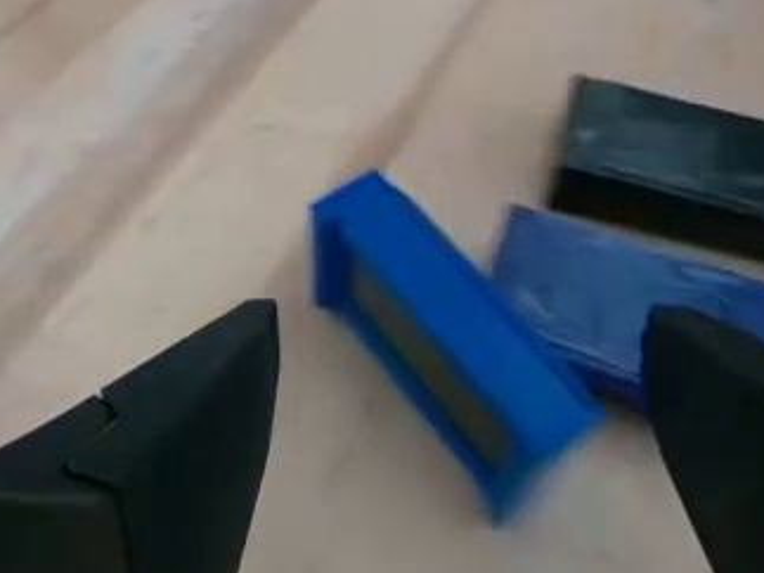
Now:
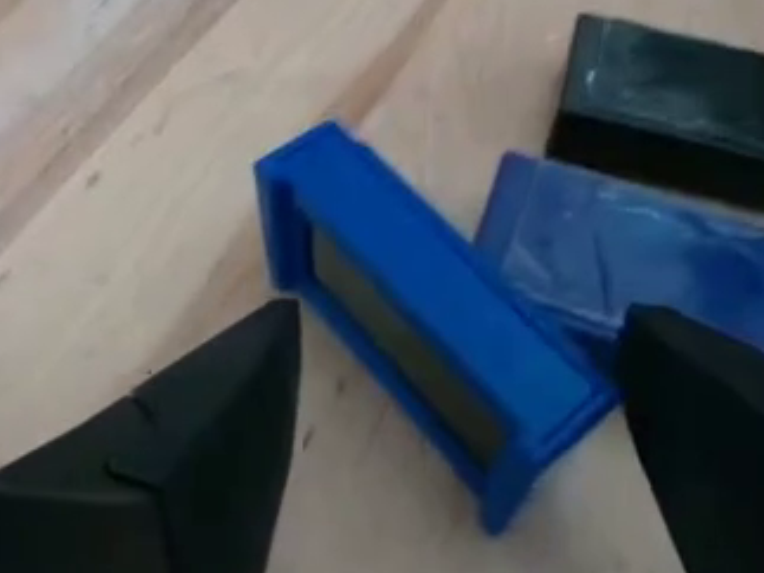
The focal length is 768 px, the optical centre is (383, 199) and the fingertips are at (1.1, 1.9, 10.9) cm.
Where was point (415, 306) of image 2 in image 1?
[441, 336]
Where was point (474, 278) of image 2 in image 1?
[492, 312]
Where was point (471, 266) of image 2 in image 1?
[490, 301]
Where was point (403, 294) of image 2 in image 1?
[431, 325]
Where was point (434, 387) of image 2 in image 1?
[456, 406]
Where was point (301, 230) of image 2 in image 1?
[345, 267]
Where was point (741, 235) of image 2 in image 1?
[713, 278]
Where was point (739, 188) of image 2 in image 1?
[713, 236]
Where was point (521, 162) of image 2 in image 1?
[528, 213]
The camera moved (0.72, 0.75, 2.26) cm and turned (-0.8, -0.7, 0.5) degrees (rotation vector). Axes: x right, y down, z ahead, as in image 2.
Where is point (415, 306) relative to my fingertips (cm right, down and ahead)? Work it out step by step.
In image 1: (441, 336)
Lens distortion: small
Corrected for the turn = (441, 336) rotated by (0.8, 0.7, -0.5) degrees = (451, 325)
Parallax in x = 451 - 415 = 36 px
Pixels from centre = 451 - 383 = 68 px
Depth = (focal length * move right - pixels from centre * move ahead) / parallax = (768 * 0.72 - 68 * 2.26) / 36 = (552.96 - 153.68) / 36 = 399.28 / 36 = 11.1 cm
Right of the camera = (x - centre x) * depth / focal length = (415 - 383) * 11.1 / 768 = 0.5 cm
Down from the camera = (y - centre y) * depth / focal length = (306 - 199) * 11.1 / 768 = 1.5 cm
From the fingertips = (right, down, depth) - fingertips = (0.5, 1.5, 11.1) - (1.1, 1.9, 10.9) = (-0.6, -0.4, 0.2) cm
Between the fingers? yes
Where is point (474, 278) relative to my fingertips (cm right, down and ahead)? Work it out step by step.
In image 1: (492, 312)
Lens distortion: small
Corrected for the turn = (492, 312) rotated by (0.8, 0.7, -0.5) degrees = (502, 300)
Parallax in x = 502 - 474 = 28 px
Pixels from centre = 502 - 383 = 119 px
Depth = (focal length * move right - pixels from centre * move ahead) / parallax = (768 * 0.72 - 119 * 2.26) / 28 = (552.96 - 268.94) / 28 = 284.02 / 28 = 10.1 cm
Right of the camera = (x - centre x) * depth / focal length = (474 - 383) * 10.1 / 768 = 1.2 cm
Down from the camera = (y - centre y) * depth / focal length = (278 - 199) * 10.1 / 768 = 1.0 cm
From the fingertips = (right, down, depth) - fingertips = (1.2, 1.0, 10.1) - (1.1, 1.9, 10.9) = (0.1, -0.9, -0.8) cm
Between the fingers? maybe
